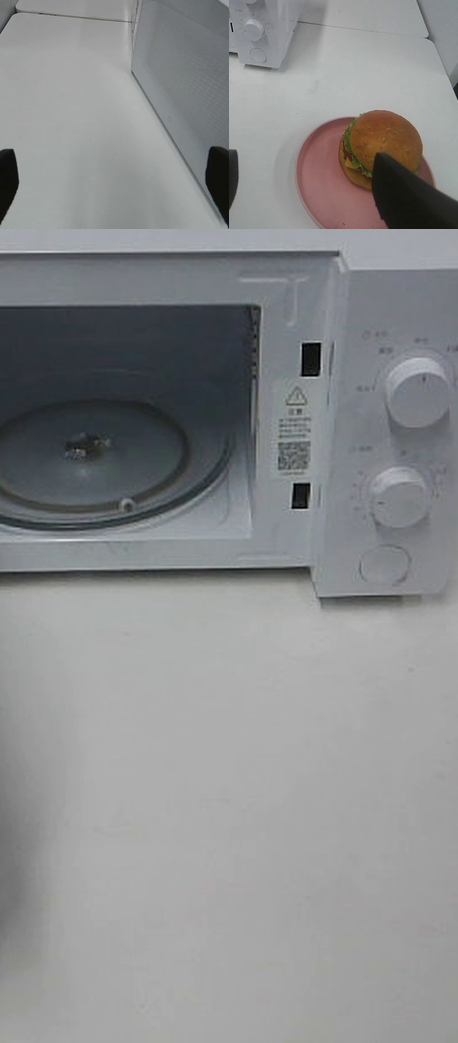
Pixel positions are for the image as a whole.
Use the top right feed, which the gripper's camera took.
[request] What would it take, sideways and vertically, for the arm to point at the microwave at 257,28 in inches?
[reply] 3.4 inches to the left / 1.9 inches up
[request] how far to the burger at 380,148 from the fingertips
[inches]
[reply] 7.5 inches
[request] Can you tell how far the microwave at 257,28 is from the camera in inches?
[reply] 17.6 inches
